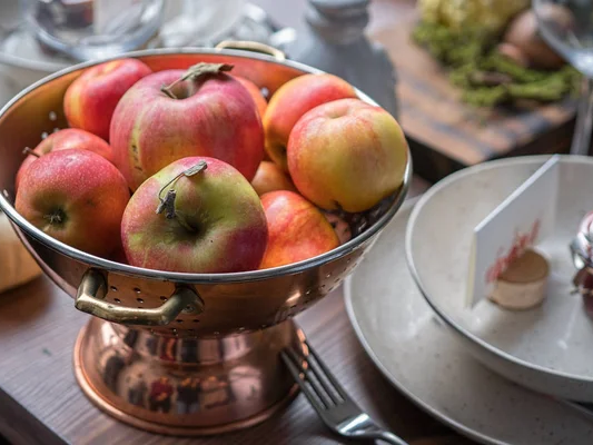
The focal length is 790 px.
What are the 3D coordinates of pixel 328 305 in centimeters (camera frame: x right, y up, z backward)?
(2, -6, -55)

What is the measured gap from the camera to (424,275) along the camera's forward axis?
57cm

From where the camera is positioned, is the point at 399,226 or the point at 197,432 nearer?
the point at 197,432

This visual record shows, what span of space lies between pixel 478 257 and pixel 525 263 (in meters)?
0.09

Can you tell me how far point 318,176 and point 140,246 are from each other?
0.11 metres

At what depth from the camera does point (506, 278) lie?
54 centimetres

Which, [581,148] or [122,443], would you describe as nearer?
[122,443]

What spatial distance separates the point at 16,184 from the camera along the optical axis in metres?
0.46

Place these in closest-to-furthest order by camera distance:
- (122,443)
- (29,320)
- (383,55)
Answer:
(122,443) < (29,320) < (383,55)

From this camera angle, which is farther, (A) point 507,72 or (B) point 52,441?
(A) point 507,72

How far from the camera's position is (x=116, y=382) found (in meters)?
0.46

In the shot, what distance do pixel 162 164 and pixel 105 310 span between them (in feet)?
0.34

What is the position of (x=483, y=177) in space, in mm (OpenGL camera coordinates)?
(147, 35, -623)

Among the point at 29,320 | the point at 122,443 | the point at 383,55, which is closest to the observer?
the point at 122,443

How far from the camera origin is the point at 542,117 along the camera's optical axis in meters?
0.76

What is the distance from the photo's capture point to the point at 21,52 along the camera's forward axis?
735 mm

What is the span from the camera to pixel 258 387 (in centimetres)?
46

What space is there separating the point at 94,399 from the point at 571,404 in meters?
0.28

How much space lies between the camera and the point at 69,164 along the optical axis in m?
0.40

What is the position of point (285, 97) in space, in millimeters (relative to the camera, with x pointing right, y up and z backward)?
(-7, 74, -467)

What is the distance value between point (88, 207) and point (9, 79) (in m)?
0.34

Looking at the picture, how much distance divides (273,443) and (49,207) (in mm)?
181

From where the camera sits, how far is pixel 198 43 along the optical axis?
0.78 meters
